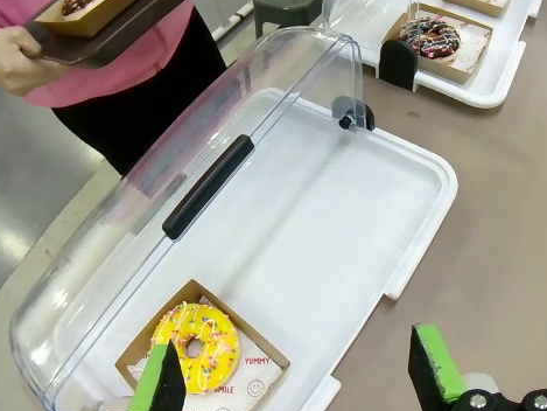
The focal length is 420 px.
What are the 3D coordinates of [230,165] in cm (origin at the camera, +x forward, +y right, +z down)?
(30.6, -3.1, -2.9)

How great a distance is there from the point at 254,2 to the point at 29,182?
1366 millimetres

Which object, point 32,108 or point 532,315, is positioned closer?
point 532,315

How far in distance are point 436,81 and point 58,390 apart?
55.7 cm

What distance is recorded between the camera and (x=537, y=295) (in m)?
0.40

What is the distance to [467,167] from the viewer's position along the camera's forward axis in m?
0.49

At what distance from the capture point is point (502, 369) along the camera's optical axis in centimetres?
36.9

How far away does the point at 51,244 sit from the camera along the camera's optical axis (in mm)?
1653

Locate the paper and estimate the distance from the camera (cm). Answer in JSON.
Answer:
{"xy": [251, 370], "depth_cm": 41.1}

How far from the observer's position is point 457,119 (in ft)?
1.73

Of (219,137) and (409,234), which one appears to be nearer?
(219,137)

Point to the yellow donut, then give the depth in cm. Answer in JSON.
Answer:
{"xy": [196, 345], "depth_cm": 41.6}

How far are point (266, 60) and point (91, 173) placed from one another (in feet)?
5.44

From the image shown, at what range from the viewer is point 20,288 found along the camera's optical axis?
156.4cm

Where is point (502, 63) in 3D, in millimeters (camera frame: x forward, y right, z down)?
(553, 346, -218)

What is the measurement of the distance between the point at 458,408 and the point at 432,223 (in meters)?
0.37

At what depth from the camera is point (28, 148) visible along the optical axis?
1.99m

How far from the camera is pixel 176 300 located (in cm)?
43.6

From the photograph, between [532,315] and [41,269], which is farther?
[41,269]
